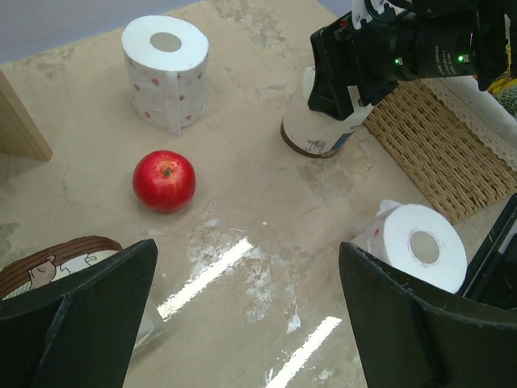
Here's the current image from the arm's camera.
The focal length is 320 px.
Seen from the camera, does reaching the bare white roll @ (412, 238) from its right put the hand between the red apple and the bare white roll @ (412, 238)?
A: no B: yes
A
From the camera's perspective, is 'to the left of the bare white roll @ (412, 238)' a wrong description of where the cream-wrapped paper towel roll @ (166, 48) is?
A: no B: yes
A
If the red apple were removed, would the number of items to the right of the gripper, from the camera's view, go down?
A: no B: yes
A
